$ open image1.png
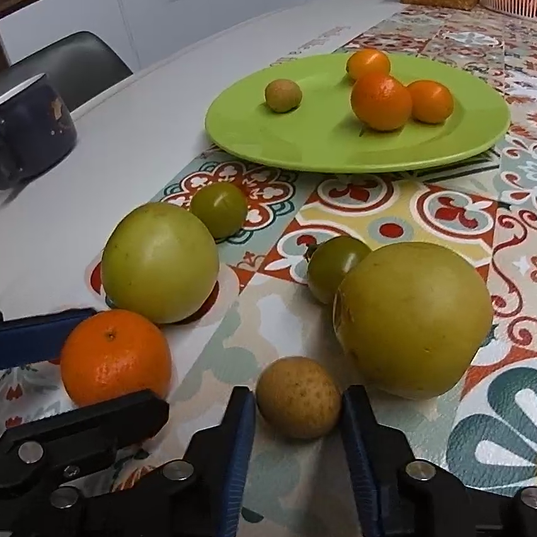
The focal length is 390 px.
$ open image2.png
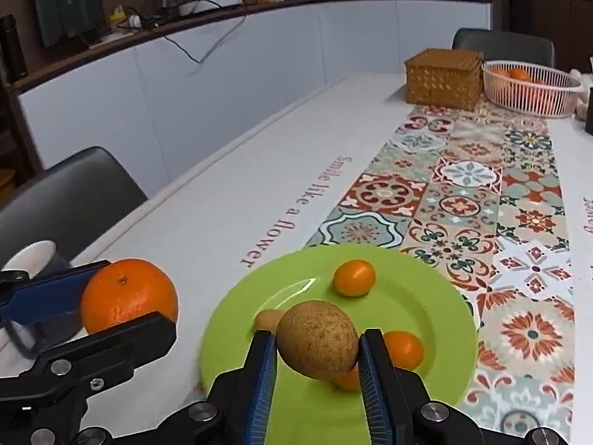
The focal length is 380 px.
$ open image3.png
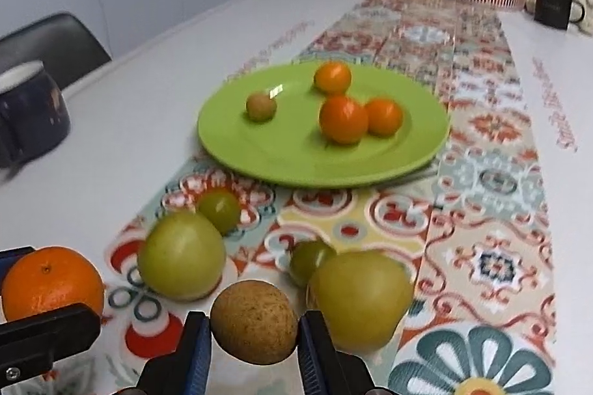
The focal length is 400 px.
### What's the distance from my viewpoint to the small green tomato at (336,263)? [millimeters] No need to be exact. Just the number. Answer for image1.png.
141

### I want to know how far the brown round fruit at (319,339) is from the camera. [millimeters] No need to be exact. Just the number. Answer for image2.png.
107

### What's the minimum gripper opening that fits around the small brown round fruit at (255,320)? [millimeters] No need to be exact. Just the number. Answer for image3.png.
25

